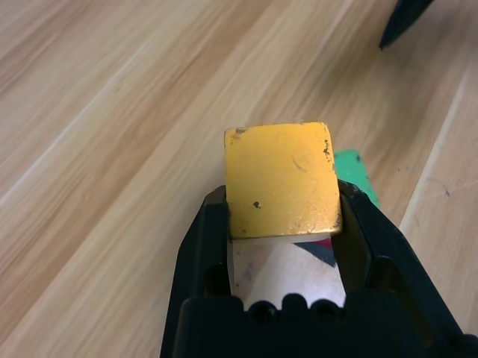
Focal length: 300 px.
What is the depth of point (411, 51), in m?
0.305
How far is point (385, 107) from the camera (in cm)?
28.4
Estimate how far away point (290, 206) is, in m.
0.100
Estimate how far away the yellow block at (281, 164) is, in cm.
10.7
